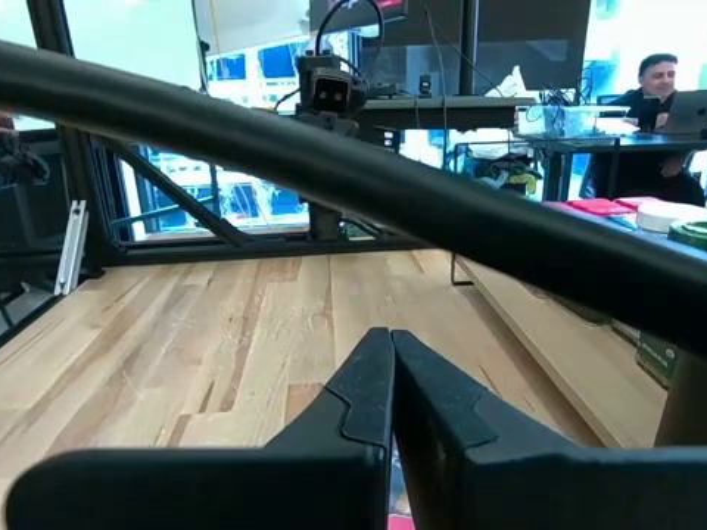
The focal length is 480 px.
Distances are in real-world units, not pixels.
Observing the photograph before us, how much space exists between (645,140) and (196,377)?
259.7 cm

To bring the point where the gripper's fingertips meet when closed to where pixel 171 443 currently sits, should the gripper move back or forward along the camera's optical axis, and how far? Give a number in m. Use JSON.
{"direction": "forward", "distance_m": 0.245}

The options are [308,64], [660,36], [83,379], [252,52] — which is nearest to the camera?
[83,379]

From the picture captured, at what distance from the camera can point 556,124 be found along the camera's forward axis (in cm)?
250.5

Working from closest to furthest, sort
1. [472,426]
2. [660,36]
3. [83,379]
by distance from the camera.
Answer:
1. [472,426]
2. [83,379]
3. [660,36]

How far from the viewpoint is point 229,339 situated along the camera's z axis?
50.6 centimetres

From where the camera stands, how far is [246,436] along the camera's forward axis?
1.181 ft

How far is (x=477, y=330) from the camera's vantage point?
0.51 m

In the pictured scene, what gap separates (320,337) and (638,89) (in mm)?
3103

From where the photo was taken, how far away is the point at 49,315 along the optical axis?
583 mm

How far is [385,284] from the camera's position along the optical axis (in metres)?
0.64

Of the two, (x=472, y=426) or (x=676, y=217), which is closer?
(x=472, y=426)

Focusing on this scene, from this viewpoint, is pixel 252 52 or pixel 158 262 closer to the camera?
pixel 158 262

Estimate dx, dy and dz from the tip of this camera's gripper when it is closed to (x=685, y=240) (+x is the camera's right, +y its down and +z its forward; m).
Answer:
(0.201, -0.034, 0.192)

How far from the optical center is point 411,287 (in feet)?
2.04

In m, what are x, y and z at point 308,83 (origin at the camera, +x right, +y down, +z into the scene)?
(-0.057, -0.229, 0.599)

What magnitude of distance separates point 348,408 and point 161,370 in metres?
0.44

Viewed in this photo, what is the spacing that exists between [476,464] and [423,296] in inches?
21.55

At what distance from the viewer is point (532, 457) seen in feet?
0.14

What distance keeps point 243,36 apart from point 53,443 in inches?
112.46

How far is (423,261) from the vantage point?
71.2cm

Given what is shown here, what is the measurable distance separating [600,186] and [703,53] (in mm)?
1420

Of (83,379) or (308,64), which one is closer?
(83,379)

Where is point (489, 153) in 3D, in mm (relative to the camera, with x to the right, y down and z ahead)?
(847, -692, 2982)

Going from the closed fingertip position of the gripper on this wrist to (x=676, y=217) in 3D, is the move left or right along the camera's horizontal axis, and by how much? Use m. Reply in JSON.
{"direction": "right", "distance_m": 0.217}

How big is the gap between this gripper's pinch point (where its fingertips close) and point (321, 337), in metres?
0.40

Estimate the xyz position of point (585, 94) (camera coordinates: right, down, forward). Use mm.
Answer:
(1548, -1136, 3193)
